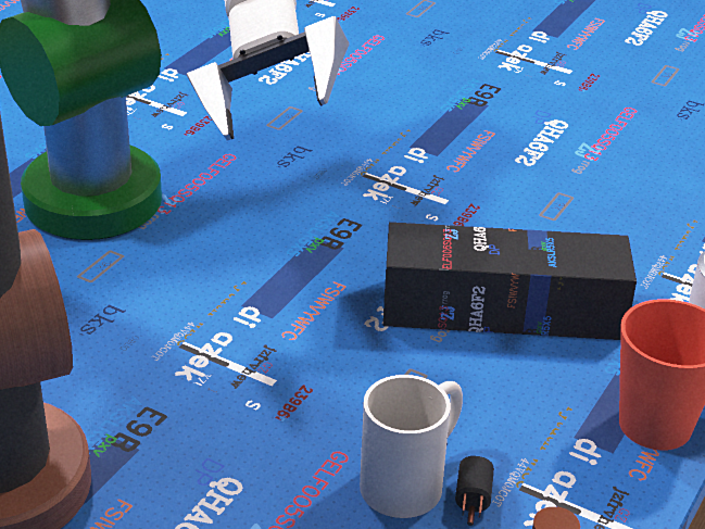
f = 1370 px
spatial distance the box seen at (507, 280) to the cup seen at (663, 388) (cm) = 18.7
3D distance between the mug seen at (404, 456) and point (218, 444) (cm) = 17.7
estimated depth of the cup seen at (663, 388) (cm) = 107.7
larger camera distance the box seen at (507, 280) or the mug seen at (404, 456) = box
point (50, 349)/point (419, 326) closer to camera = point (50, 349)
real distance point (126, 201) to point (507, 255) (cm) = 37.9
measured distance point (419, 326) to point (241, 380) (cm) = 17.4
